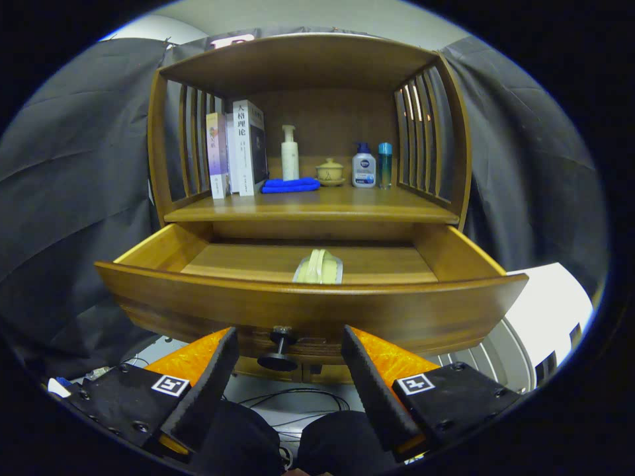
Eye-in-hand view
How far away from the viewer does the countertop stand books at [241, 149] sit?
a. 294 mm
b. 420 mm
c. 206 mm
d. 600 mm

b

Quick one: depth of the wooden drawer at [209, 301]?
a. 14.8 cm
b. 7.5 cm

a

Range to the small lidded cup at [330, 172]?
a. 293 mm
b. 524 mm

b

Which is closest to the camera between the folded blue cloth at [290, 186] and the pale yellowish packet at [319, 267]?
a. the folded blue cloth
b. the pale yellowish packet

b

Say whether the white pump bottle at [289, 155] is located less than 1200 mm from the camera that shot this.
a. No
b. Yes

b

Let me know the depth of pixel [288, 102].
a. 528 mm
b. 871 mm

a

